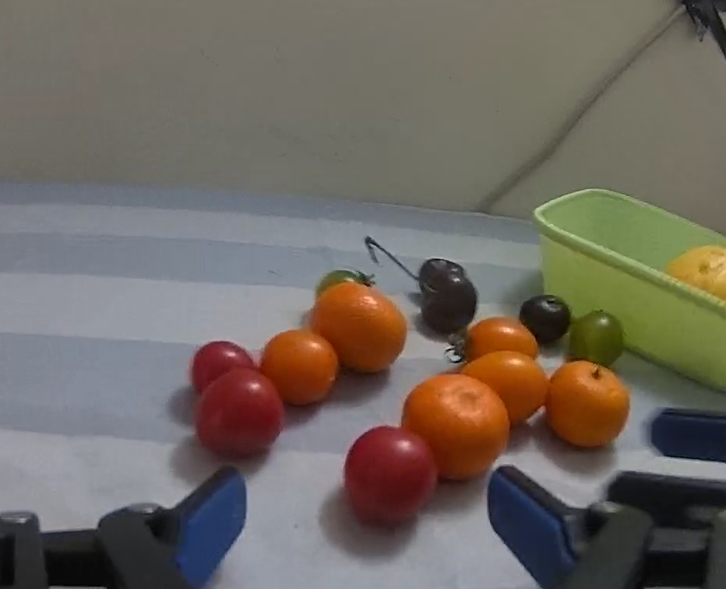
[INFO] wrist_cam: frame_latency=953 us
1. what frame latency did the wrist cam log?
953 us
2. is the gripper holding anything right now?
no, nothing between the fingers
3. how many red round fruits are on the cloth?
There are three red ones.
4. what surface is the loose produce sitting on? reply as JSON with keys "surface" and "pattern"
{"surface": "cloth", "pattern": "striped"}
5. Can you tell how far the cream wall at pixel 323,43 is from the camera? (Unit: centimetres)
42.0
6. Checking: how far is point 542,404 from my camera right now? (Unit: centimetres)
22.3
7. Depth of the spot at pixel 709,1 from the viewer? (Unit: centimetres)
43.4
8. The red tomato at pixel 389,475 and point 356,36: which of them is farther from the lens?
point 356,36
